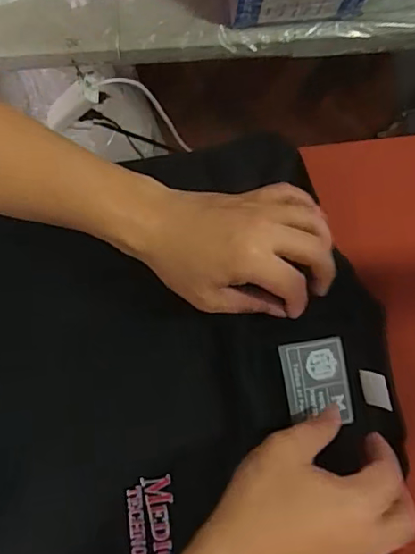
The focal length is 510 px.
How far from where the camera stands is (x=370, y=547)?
33.0cm

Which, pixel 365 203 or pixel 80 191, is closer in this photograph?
pixel 80 191

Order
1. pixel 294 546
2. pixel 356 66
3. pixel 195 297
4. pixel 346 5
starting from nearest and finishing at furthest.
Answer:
1. pixel 294 546
2. pixel 195 297
3. pixel 346 5
4. pixel 356 66

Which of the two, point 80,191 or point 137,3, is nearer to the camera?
point 80,191

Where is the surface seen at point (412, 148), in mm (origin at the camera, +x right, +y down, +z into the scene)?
(183, -115, 444)

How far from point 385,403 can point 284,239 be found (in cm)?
15.0

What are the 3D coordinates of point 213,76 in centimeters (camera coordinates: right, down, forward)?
(1.9, -57.4, 138.4)

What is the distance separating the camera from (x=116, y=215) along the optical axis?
340 mm

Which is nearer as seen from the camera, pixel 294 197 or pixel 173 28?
pixel 294 197

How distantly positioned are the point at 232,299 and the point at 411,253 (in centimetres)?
18.8

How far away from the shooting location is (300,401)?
413 millimetres

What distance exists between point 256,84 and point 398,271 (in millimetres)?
1097

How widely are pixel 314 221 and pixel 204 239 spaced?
0.086 m

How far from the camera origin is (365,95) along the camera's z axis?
136.0cm

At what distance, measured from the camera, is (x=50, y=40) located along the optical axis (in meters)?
0.566

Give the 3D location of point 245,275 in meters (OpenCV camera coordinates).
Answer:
(0.025, -0.003, 0.343)

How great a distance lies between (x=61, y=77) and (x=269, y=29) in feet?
1.498

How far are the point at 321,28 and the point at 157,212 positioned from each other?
1.281 feet

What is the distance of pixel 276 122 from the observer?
1.459 metres

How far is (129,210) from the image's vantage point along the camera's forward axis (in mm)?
342

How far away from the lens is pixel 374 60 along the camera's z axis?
1297 millimetres

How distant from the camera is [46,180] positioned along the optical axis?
32.3 cm

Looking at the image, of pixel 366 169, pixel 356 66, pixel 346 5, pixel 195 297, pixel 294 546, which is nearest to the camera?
pixel 294 546
